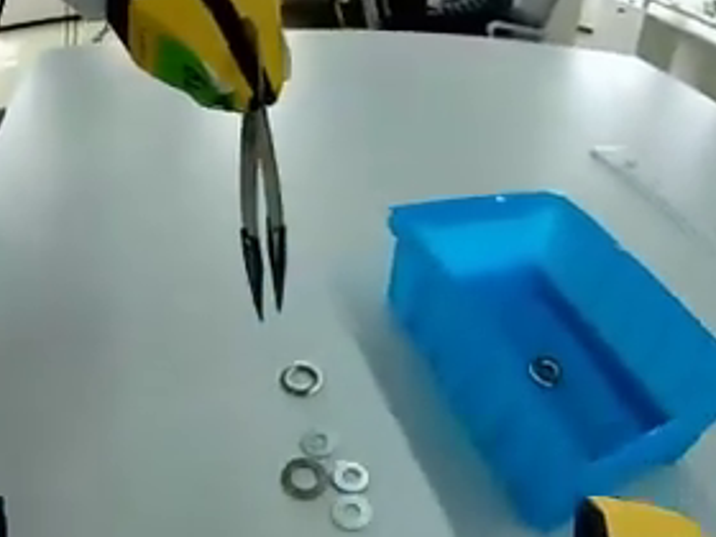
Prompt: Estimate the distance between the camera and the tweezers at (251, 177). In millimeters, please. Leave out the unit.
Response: 167

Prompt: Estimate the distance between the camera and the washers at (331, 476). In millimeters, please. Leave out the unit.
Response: 203

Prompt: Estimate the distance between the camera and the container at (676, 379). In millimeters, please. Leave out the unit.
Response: 234

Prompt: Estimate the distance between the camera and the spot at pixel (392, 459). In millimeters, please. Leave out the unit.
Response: 214

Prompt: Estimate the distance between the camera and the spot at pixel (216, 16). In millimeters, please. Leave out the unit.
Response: 155

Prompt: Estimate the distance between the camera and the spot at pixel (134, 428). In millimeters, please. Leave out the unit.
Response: 205

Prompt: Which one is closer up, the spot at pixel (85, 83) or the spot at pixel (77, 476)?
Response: spot at pixel (77, 476)

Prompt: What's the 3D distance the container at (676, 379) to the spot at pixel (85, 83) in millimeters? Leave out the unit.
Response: 604

